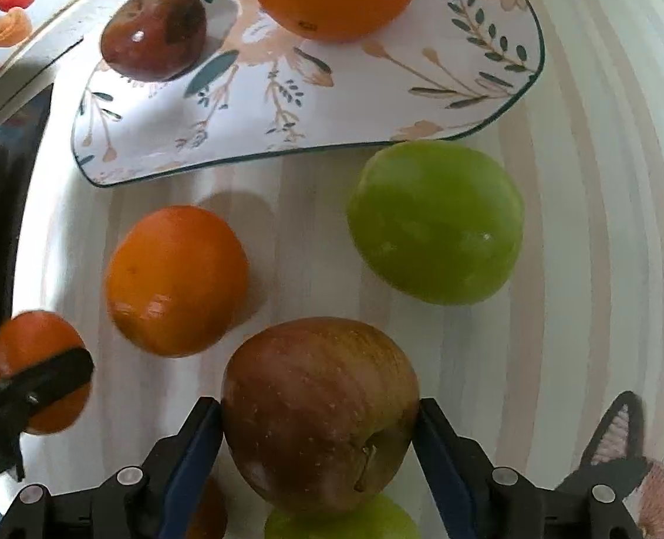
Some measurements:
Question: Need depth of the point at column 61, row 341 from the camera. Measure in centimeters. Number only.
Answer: 11.9

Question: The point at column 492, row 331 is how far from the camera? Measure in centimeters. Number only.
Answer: 13.7

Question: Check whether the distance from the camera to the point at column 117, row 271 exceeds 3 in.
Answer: yep

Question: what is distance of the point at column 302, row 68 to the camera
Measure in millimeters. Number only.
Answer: 171

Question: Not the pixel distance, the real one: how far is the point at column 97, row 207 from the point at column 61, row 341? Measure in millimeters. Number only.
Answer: 121

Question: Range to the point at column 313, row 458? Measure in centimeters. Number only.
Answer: 8.0

